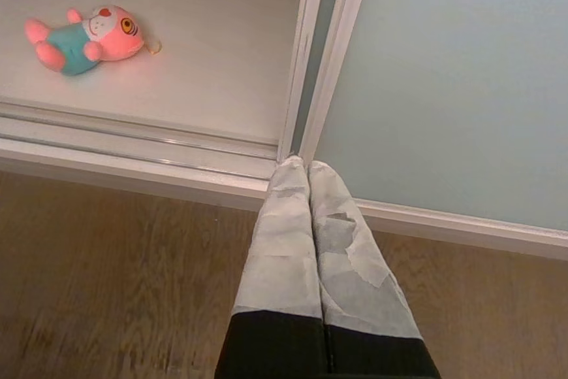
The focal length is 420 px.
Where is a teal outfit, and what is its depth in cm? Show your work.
Position in the image: (68, 38)
Edges: (62, 27), (83, 72)
Apparent span = √((83 − 62)² + (72 − 27)²) = 50 px
True span ≈ 7.9 cm
Distance from the camera = focal length × true span ÷ apparent span = 420 × 7.9 ÷ 50 = 66.4 cm
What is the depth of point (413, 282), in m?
0.713
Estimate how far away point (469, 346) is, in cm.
67.7
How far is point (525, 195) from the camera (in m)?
0.598
